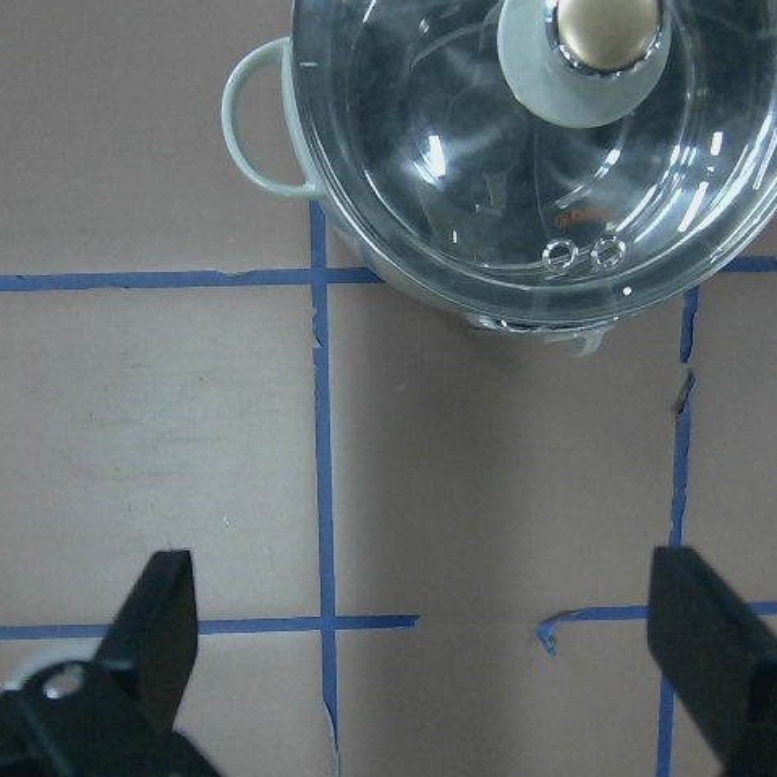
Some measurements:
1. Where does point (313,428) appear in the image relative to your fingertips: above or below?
In the image, point (313,428) is above the fingertips.
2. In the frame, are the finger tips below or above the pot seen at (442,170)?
The finger tips appear below the pot seen at (442,170) in the frame.
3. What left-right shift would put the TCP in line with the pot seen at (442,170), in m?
Something like 0.024 m to the right.
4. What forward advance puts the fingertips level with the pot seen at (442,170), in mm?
Still 281 mm.
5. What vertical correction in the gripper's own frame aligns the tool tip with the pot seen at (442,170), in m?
You'd move 0.101 m up.
